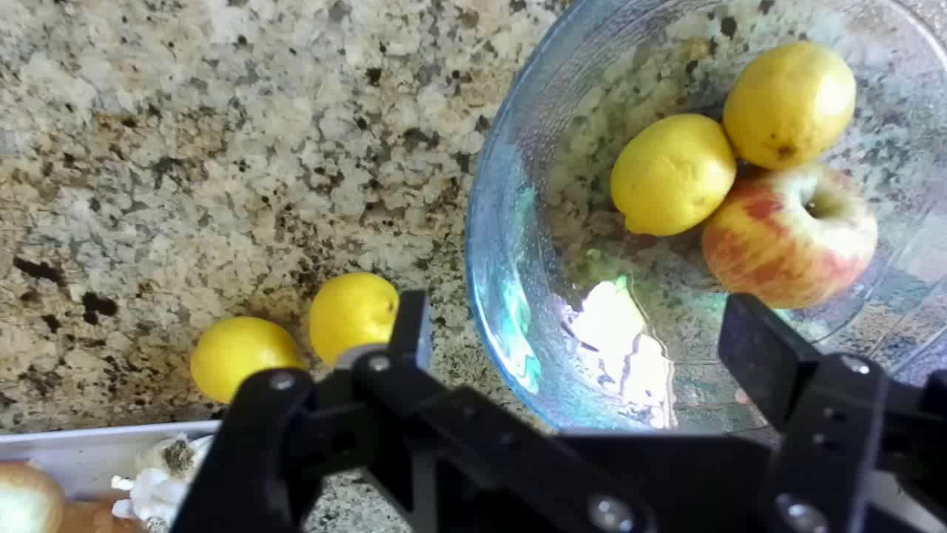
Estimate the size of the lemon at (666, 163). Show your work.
Actual size ≈ 5.8 cm
Edges: (648, 126), (697, 224)
Size in the image = √((697 - 648)² + (224 - 126)²) = 110 px
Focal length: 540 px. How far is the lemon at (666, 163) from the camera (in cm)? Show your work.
Distance from the camera = focal length · actual size / size in the image = 540 · 5.8 / 110 = 28.5 cm
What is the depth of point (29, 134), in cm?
31.9
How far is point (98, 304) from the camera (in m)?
0.374
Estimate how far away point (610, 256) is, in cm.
36.1
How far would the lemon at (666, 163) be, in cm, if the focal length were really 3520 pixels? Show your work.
Distance from the camera = focal length · actual size / size in the image = 3520 · 5.8 / 110 = 185.6 cm
